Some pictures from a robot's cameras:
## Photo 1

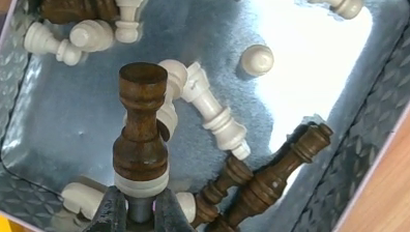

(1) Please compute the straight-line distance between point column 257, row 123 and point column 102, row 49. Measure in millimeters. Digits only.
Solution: 90
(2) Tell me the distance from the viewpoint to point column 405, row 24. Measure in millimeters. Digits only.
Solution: 232
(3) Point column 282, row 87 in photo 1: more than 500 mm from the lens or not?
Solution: No
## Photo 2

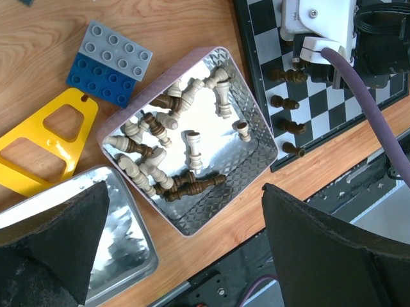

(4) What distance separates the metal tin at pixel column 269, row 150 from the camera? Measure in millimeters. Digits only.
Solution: 390
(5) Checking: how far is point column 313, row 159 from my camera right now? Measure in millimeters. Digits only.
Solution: 485
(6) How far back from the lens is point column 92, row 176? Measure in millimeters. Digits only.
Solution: 305
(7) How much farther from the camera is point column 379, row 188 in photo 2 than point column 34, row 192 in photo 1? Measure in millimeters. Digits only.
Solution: 359
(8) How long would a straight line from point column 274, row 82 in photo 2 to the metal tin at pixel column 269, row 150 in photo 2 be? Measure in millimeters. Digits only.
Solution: 92
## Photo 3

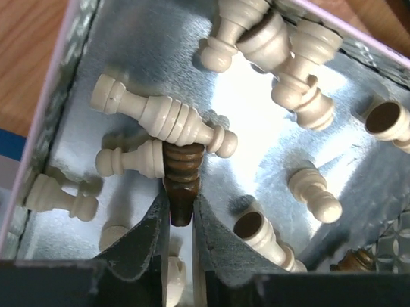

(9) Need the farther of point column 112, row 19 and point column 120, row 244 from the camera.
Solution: point column 112, row 19
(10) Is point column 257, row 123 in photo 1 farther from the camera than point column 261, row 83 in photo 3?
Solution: Yes
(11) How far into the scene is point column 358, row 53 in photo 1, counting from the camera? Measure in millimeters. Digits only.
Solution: 236
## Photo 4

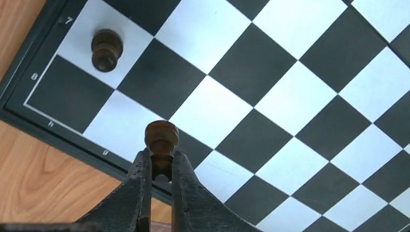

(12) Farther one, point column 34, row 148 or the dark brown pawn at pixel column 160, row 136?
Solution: point column 34, row 148
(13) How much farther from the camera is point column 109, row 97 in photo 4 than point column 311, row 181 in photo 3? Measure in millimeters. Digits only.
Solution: 36
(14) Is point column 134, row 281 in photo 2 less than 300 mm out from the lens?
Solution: No
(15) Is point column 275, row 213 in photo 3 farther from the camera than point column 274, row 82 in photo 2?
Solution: No
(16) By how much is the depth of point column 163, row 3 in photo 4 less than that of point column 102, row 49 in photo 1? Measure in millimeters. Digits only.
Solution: 61
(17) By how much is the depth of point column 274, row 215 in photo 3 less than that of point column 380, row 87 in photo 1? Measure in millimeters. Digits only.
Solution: 64
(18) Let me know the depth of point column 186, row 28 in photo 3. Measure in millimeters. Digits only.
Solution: 123
